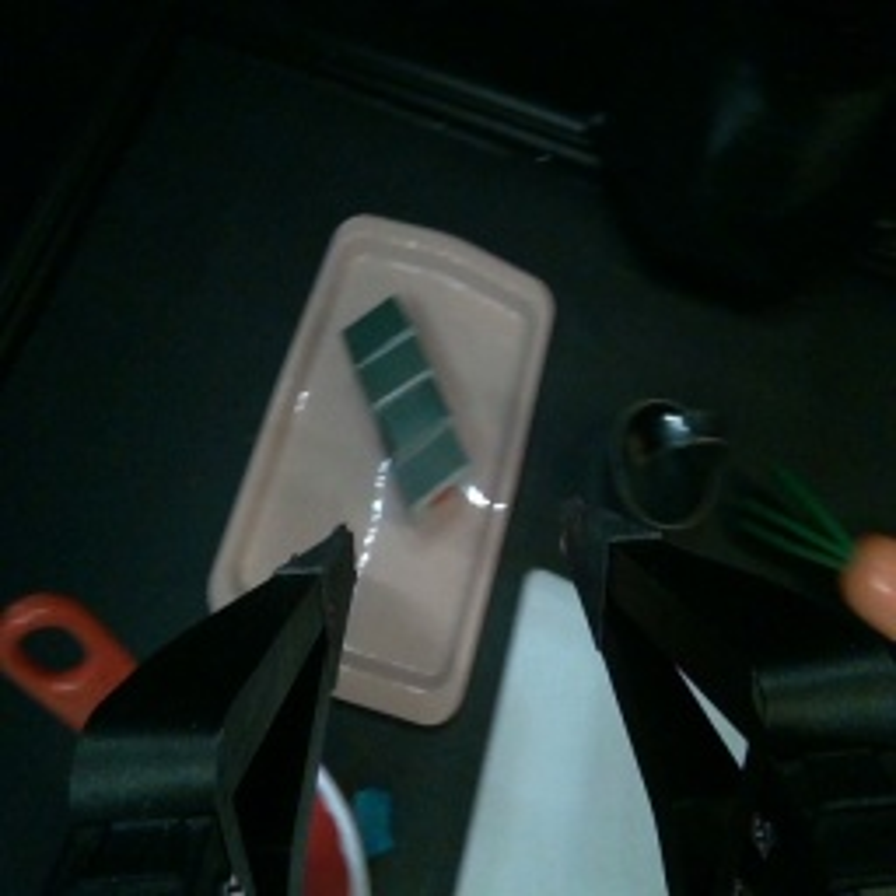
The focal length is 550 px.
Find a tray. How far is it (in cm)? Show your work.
Pixel: (320, 463)
Edge pixels: (264, 424), (510, 506)
Size in pixels = √((510 - 264)² + (506 - 424)²) = 259 px
Actual size ≈ 15.6 cm
Distance from the camera = focal length × actual size / size in pixels = 550 × 15.6 / 259 = 33.1 cm
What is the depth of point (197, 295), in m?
0.369
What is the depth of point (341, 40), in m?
0.426
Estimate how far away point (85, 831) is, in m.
0.068
